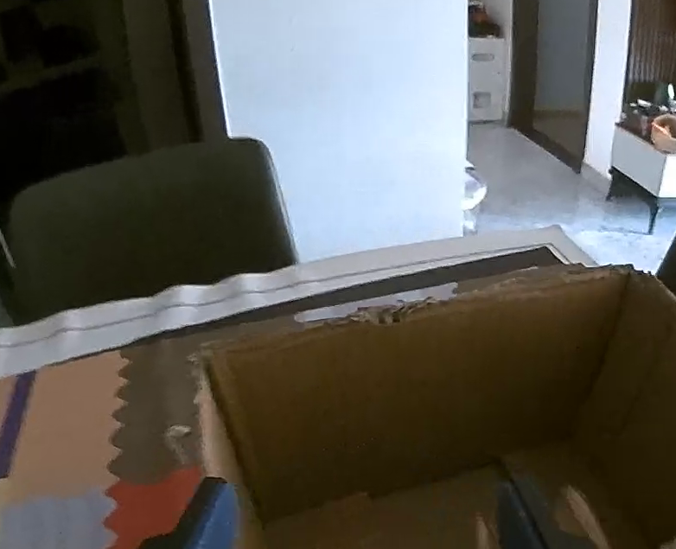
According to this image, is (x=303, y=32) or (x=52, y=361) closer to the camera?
(x=52, y=361)

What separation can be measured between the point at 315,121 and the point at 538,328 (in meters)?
1.069

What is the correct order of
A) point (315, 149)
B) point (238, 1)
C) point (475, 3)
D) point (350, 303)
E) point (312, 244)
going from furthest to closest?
point (475, 3), point (312, 244), point (315, 149), point (238, 1), point (350, 303)

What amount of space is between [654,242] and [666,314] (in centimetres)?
215.4

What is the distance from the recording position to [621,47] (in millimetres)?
2016

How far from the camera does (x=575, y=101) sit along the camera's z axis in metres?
2.885

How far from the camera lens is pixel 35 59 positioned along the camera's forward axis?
1233mm

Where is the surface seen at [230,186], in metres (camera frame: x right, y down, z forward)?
(-0.132, -0.111, 0.643)

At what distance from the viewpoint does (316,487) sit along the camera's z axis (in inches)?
11.27

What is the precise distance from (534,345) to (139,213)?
1.705ft

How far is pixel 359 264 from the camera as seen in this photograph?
567 millimetres

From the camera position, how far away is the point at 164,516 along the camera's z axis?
1.031 ft

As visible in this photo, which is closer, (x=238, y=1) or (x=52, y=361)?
(x=52, y=361)

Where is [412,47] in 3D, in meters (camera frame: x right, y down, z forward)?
(0.170, -0.547, 1.184)

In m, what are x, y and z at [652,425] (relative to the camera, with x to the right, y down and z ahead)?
(0.175, 0.079, 0.249)

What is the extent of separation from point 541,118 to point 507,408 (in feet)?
11.289

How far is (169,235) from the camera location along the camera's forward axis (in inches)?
25.08

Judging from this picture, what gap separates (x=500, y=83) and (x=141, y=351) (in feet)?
10.949

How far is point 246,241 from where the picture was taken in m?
0.654

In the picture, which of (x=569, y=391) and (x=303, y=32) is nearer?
(x=569, y=391)

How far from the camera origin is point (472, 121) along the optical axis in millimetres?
3412

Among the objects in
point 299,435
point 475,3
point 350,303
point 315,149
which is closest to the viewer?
point 299,435

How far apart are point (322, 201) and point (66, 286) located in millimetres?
813
